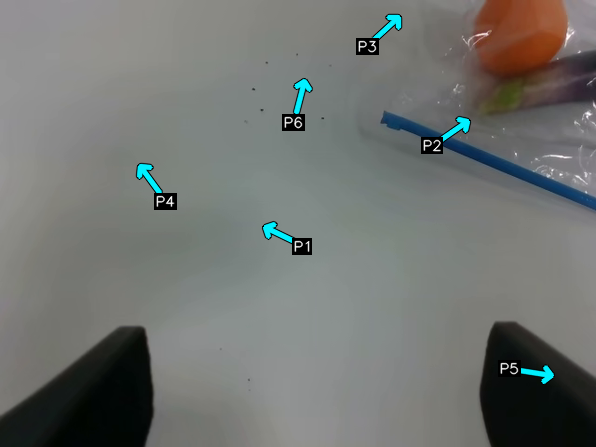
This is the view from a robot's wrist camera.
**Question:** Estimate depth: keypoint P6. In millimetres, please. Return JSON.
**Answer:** {"result_mm": 348}

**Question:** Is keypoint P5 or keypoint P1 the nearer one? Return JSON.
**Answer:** {"result": "keypoint P5"}

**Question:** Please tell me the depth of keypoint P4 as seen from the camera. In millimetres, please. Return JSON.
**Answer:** {"result_mm": 331}

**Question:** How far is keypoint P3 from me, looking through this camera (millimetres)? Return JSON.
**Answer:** {"result_mm": 361}

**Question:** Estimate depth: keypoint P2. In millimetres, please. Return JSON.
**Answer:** {"result_mm": 337}

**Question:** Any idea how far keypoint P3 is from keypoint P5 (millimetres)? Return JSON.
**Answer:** {"result_mm": 327}

